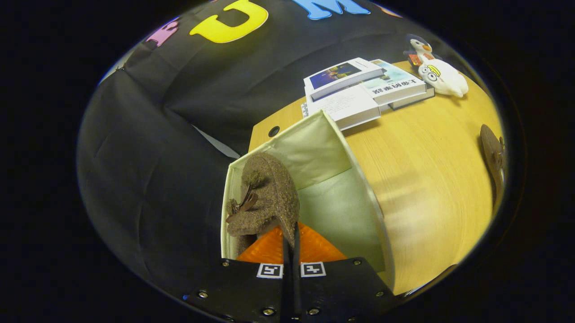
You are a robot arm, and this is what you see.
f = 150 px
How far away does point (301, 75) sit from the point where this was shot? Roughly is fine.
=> ~53 centimeters
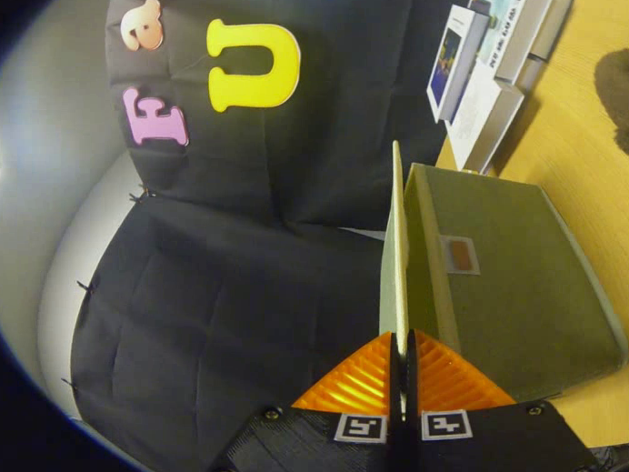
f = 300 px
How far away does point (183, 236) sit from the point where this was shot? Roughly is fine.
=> ~106 centimeters
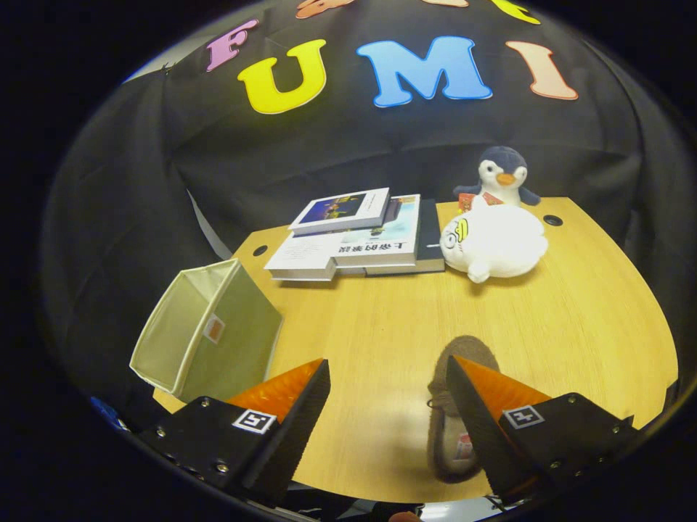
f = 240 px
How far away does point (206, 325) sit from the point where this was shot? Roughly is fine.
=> ~28 centimeters
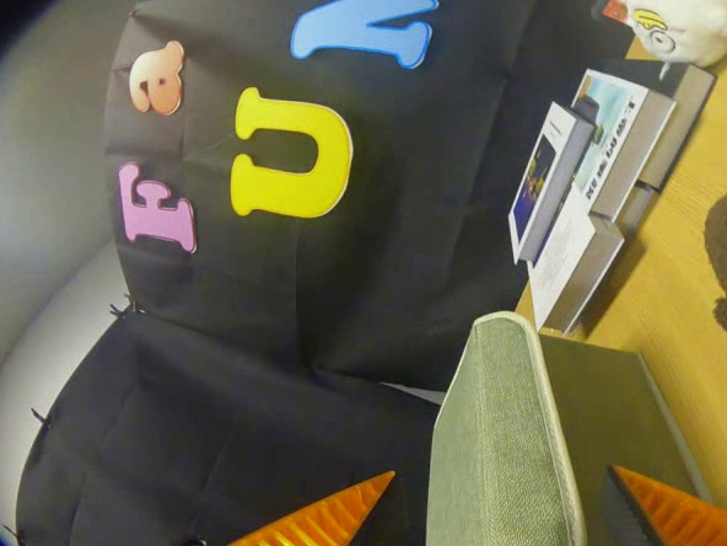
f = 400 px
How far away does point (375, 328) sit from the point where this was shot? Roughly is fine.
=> ~108 centimeters
